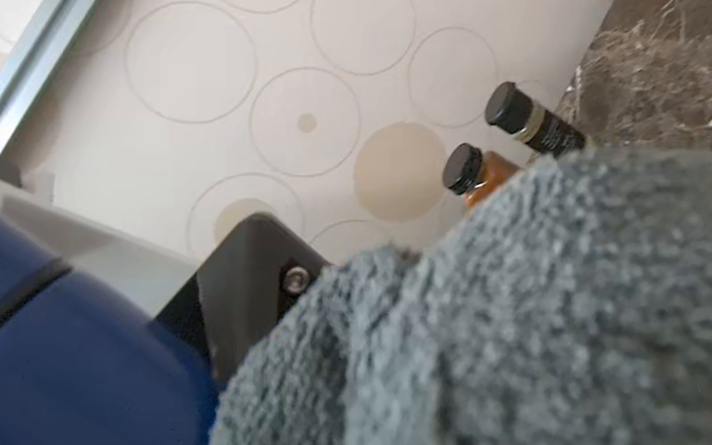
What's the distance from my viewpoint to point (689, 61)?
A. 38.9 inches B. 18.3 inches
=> B. 18.3 inches
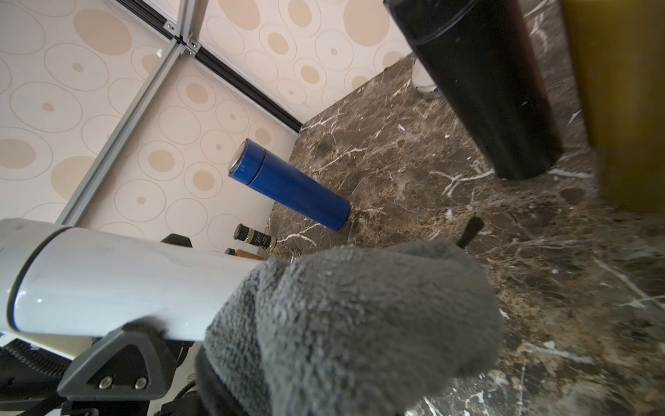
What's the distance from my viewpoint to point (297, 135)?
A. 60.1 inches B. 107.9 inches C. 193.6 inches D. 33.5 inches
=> D. 33.5 inches
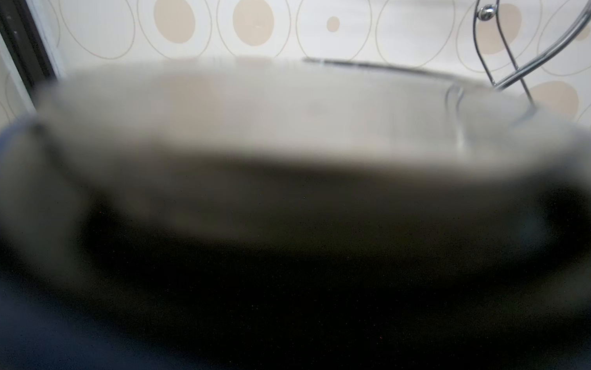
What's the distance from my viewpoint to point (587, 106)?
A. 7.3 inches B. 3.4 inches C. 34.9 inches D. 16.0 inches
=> D. 16.0 inches
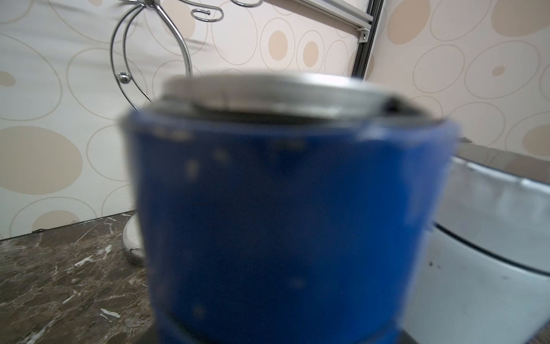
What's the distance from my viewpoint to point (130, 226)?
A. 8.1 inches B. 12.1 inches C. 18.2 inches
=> B. 12.1 inches
